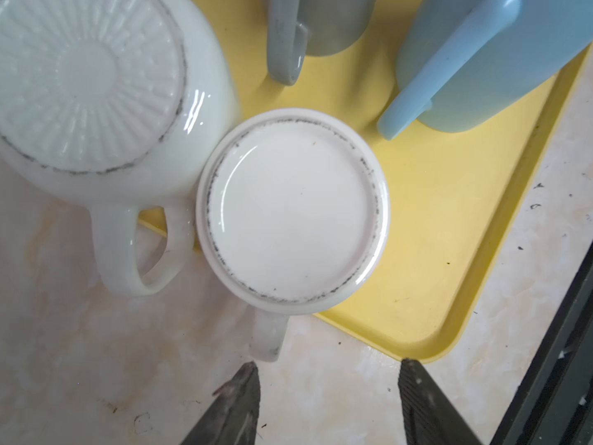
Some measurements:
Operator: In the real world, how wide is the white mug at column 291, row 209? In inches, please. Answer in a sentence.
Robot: The white mug at column 291, row 209 is roughly 3.2 inches across.
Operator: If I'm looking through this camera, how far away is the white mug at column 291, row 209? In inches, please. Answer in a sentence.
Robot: The white mug at column 291, row 209 is at a depth of 4.5 inches.
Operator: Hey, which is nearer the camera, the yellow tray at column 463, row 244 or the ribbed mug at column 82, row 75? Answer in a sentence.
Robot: Of the yellow tray at column 463, row 244 and the ribbed mug at column 82, row 75, nearest the camera position is the ribbed mug.
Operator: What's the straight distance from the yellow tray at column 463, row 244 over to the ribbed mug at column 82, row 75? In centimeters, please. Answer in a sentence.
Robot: The ribbed mug at column 82, row 75 lies at a distance from the yellow tray at column 463, row 244 of about 22.1 centimeters.
